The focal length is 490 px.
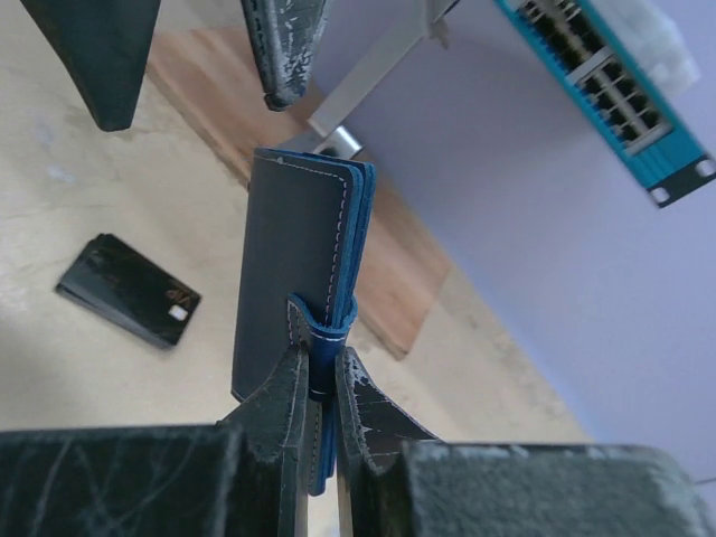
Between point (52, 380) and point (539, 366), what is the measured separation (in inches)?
26.88

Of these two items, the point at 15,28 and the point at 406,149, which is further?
the point at 406,149

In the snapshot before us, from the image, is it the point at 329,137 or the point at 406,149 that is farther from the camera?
the point at 406,149

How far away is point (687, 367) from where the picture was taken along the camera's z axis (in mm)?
691

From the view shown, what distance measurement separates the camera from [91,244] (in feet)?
1.117

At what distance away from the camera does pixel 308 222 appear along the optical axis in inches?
5.65

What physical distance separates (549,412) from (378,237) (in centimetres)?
37.2

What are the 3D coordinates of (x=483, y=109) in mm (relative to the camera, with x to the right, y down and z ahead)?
(168, -213, 662)

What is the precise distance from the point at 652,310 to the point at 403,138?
42.1 centimetres

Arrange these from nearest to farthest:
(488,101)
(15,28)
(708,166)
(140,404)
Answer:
(140,404) < (708,166) < (15,28) < (488,101)

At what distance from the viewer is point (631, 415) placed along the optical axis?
75.4 cm

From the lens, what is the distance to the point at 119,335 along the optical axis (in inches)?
13.06

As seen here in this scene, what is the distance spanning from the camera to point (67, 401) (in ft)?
0.945

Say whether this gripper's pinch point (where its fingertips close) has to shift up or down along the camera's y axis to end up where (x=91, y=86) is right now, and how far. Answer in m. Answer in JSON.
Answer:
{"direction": "up", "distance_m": 0.099}

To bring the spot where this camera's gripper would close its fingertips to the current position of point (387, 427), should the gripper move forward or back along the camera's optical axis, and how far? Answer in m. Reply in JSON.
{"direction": "back", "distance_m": 0.064}

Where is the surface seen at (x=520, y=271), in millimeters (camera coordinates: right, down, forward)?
(241, 4, 735)

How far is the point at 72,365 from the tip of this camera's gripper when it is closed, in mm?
234

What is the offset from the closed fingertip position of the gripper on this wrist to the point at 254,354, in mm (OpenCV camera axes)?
(-27, 3, 27)

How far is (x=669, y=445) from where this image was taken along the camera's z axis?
0.746m

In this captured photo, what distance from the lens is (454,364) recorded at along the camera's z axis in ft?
2.000

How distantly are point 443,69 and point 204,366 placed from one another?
1.669ft

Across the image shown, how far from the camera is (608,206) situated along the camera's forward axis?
65.0 cm

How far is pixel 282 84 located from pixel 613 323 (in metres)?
0.704

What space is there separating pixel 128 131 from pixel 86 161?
0.061 meters

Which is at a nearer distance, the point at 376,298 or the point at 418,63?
the point at 376,298

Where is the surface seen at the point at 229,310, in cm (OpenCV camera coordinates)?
(-11.0, 3.6, 41.0)

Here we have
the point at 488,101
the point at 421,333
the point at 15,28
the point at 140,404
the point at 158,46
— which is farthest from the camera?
the point at 488,101
